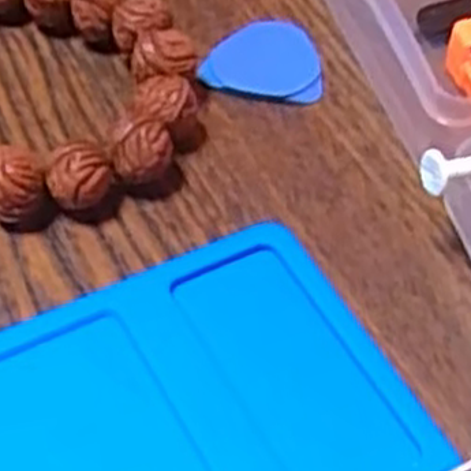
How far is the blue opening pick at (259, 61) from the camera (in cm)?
25.5
